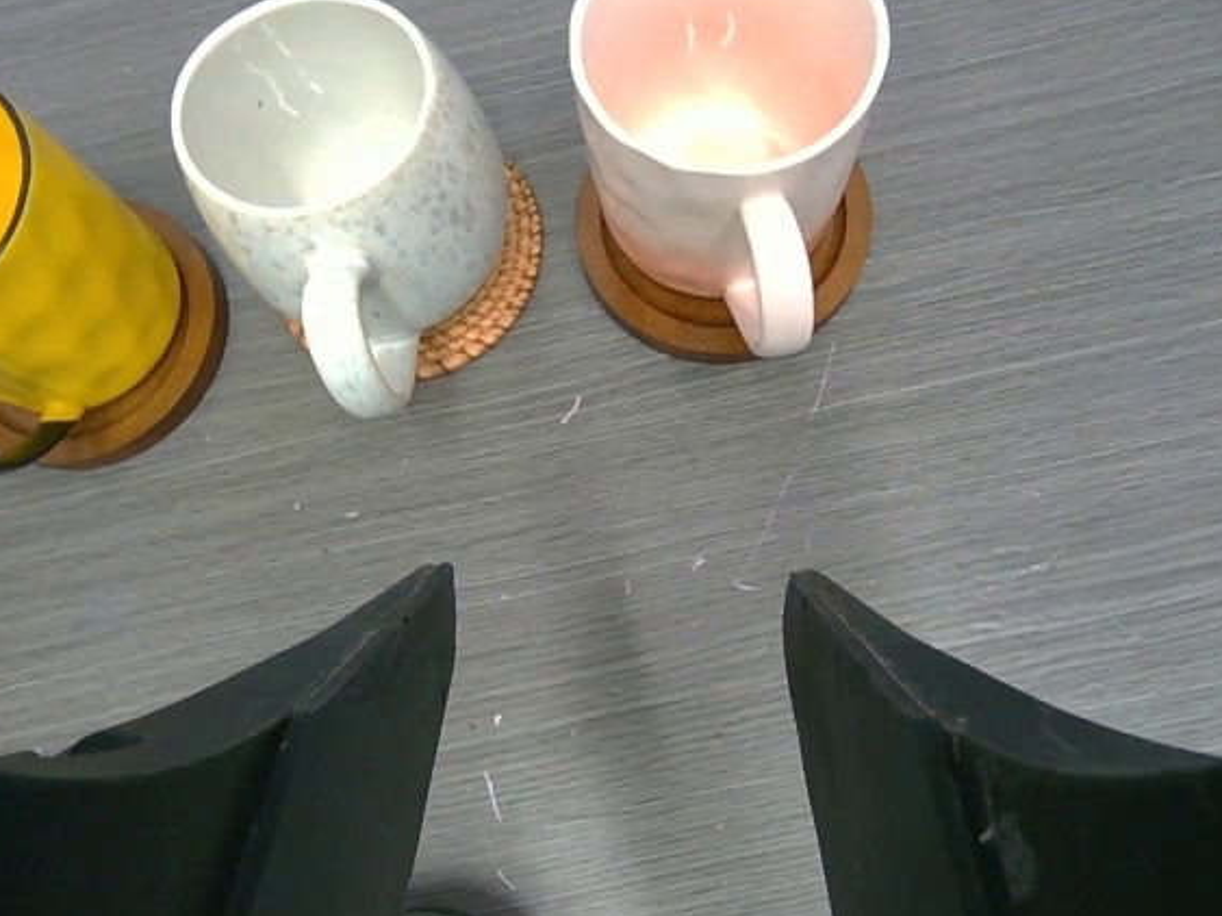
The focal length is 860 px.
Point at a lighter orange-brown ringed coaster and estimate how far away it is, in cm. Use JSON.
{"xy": [478, 324], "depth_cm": 31.7}
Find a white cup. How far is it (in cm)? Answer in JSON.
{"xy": [339, 155], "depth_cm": 29.1}
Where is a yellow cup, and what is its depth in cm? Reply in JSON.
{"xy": [64, 289], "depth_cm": 26.0}
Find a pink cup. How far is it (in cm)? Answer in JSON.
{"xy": [730, 72], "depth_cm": 26.6}
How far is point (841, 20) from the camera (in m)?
0.239
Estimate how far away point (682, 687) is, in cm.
28.7
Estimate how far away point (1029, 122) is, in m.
0.327
